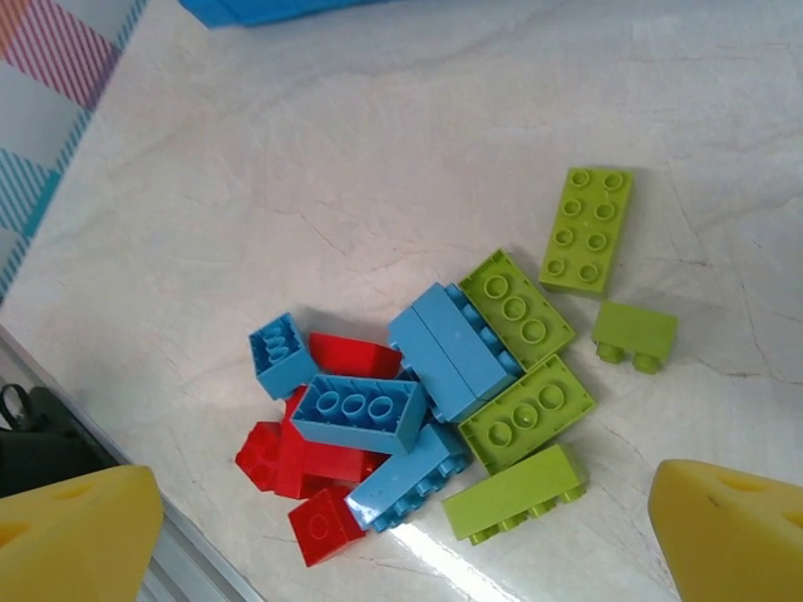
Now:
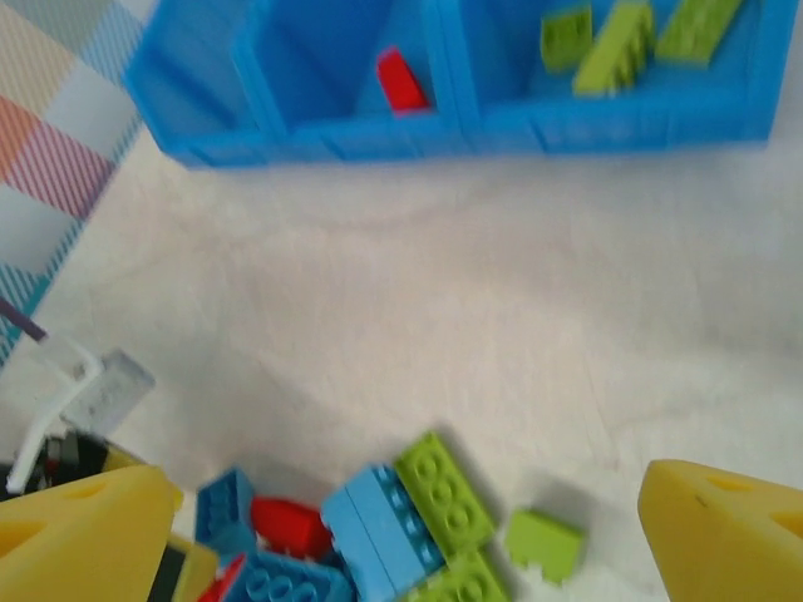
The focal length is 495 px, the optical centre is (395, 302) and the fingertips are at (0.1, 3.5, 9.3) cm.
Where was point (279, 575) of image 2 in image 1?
[349, 394]
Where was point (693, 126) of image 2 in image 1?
out of view
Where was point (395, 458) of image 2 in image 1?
[462, 279]
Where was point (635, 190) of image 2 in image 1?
out of view
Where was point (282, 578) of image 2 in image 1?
[354, 396]
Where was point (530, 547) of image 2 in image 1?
[621, 336]
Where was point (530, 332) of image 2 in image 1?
[603, 146]
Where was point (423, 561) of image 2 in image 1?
[504, 365]
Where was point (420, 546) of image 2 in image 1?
[500, 352]
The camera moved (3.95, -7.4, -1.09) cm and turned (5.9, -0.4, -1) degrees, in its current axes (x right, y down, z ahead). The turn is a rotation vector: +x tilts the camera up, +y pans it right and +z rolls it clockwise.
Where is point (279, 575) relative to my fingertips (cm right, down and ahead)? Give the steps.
Match in image 1: (349, 394)
Lens distortion: small
Corrected for the turn = (349, 394) rotated by (-5.9, 0.4, 1) degrees = (349, 447)
Disparity in y = 447 - 575 = -128 px
Pixels from centre = 447 - 302 = 145 px
Depth = (focal length * move down - pixels from centre * move ahead) / disparity = (495 * (-7.4) - 145 * (-1.09)) / (-128) = (-3663 - (-158.05)) / (-128) = -3504.95 / (-128) = 27.4 cm
Right of the camera ≈ -6.5 cm
Down from the camera ≈ 15.3 cm
Offset = (right, down, depth) - fingertips = (-6.5, 15.3, 27.4) - (0.1, 3.5, 9.3) = (-6.6, 11.8, 18.1) cm
Between the fingers? no
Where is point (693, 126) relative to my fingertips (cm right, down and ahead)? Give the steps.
Match in image 1: out of view, so can't triangulate
Depth by eye ≈ 24.1 cm
Right of the camera ≈ 14.7 cm
Down from the camera ≈ -8.7 cm
Offset = (right, down, depth) - fingertips = (14.7, -8.7, 24.1) - (0.1, 3.5, 9.3) = (14.6, -12.2, 14.8) cm
Between the fingers? no
